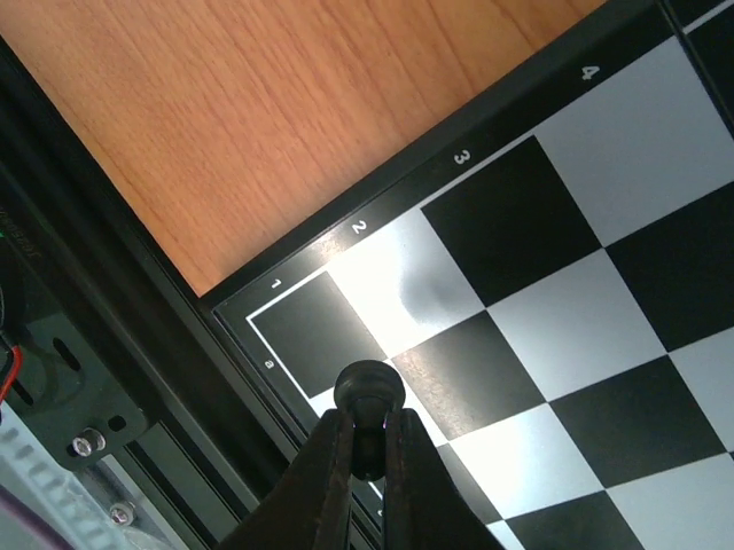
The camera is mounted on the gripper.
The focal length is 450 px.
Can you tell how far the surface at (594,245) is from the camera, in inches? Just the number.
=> 4.2
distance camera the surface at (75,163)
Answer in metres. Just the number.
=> 0.180
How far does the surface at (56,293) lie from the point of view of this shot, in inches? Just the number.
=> 6.9
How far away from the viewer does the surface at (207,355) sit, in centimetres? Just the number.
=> 19.6
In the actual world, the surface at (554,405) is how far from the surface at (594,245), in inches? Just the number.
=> 1.8
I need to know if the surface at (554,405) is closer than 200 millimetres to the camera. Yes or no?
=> yes
